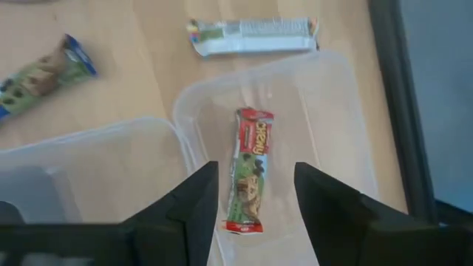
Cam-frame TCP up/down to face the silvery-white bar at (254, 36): up
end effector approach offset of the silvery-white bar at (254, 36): 16.0 cm
